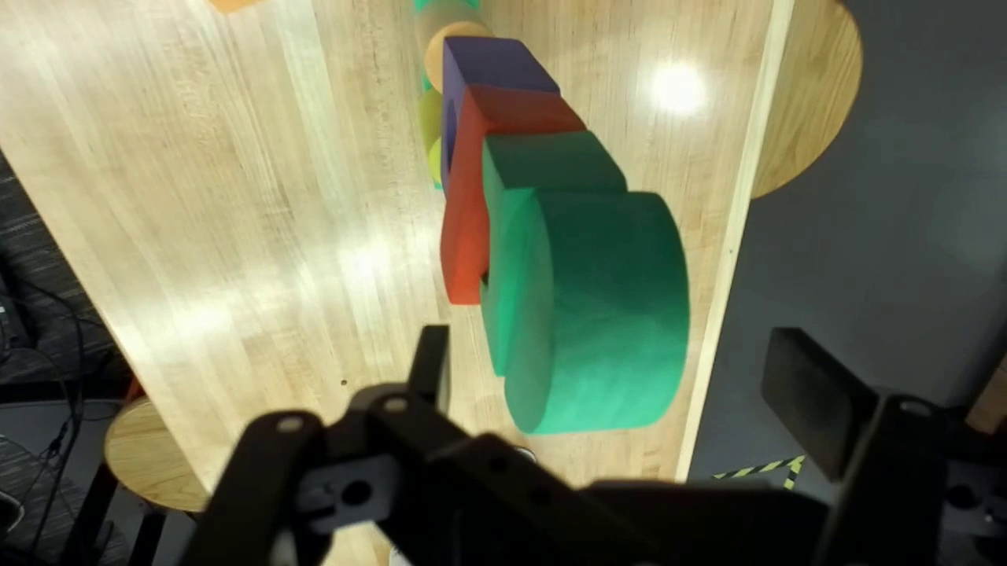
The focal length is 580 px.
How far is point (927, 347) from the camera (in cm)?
245.6
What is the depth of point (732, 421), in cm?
250.1
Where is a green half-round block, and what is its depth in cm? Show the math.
Position in the image: (595, 364)
Edges: (595, 429), (600, 193)
Apparent span = √((600 − 595)² + (429 − 193)²) = 236 px
Real span ≈ 6.7 cm
Depth = focal length × real span ÷ apparent span = 580 × 6.7 ÷ 236 = 16.5 cm
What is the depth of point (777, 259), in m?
1.975
